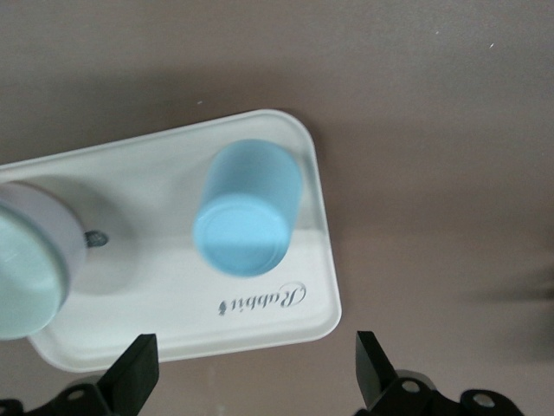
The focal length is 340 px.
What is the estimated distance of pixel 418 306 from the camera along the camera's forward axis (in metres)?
0.318

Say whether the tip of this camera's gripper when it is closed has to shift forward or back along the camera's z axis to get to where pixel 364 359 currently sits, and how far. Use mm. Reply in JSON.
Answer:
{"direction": "back", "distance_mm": 33}

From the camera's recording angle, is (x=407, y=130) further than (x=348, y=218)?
No

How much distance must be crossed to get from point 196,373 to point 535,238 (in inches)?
13.91

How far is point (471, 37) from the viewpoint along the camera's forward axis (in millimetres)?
219

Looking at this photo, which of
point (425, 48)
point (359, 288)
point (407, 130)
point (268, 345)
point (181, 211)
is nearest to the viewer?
point (425, 48)

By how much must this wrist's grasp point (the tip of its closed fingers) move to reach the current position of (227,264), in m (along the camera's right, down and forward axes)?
(-0.018, -0.034, 0.017)

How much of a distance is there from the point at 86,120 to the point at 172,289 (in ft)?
0.529

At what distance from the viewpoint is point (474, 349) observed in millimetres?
341

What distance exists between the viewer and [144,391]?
0.135m

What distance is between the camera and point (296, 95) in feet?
0.777

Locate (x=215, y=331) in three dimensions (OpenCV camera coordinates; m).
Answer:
(-0.064, 0.119, 0.334)

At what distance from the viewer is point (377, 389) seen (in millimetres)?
116

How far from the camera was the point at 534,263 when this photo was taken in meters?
0.295

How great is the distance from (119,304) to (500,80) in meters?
0.368

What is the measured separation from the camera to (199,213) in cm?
17.5

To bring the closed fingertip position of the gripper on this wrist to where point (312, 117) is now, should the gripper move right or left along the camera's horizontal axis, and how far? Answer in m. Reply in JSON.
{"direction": "right", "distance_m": 0.034}

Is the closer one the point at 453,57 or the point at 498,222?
the point at 453,57

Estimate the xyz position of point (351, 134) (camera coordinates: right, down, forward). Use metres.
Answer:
(0.053, -0.057, 0.248)

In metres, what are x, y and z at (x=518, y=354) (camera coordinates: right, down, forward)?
(0.247, 0.148, 0.343)

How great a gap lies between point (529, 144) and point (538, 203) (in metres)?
0.054

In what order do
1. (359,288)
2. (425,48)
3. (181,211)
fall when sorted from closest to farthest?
(425,48)
(181,211)
(359,288)

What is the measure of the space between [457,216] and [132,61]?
0.274 m

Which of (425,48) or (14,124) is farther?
(14,124)

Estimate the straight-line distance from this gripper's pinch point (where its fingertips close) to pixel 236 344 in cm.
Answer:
19.0

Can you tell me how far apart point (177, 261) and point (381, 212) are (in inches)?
7.16

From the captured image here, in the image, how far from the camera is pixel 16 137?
252 mm
